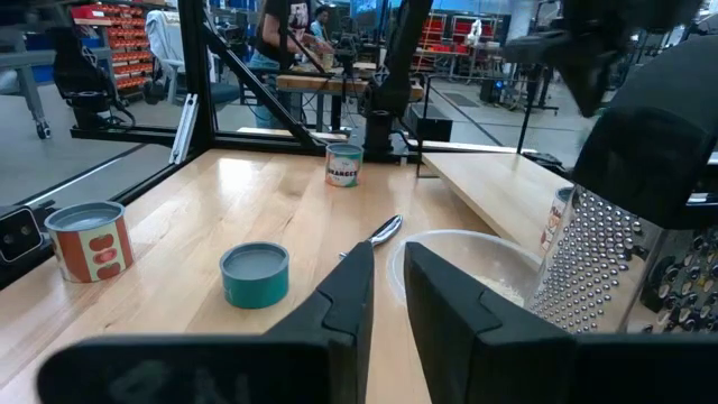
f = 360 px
The depth of the small orange-lettered can at (85, 226) is 14 in.
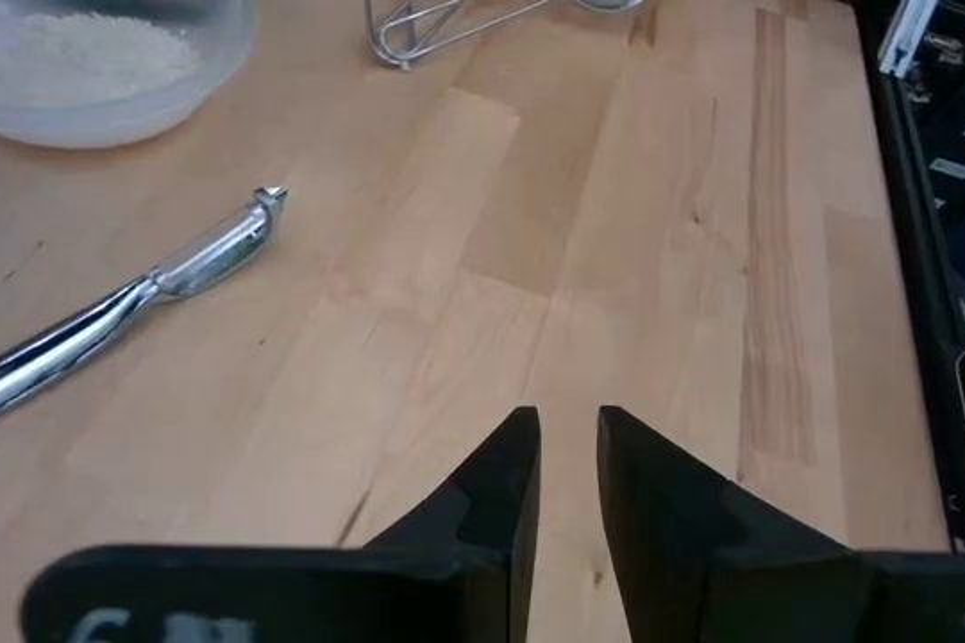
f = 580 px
The depth of the shiny utensil handle at (34, 363) is 8 in.
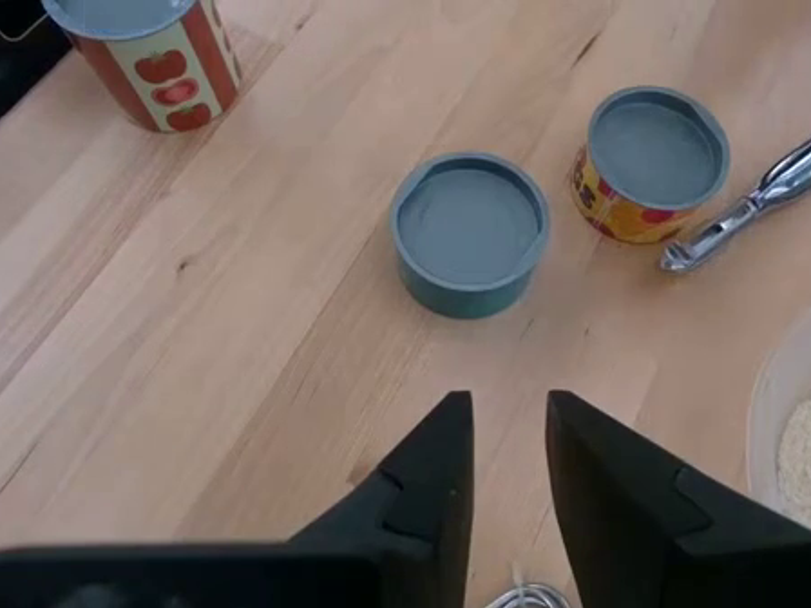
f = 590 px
The depth of the can at (652, 161) is 10 in.
